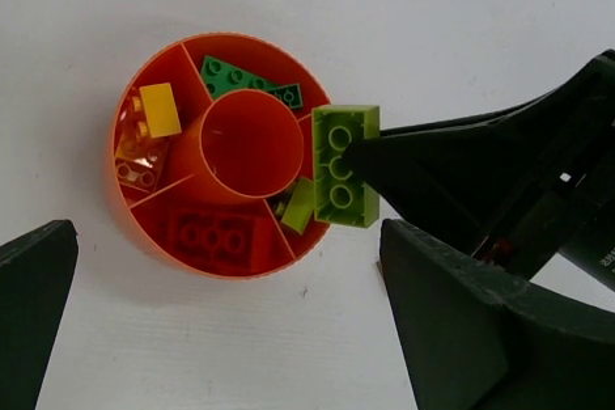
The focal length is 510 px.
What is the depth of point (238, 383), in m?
0.378
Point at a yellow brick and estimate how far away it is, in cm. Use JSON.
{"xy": [157, 96], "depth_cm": 30.3}
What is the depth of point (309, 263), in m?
0.413
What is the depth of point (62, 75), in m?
0.366
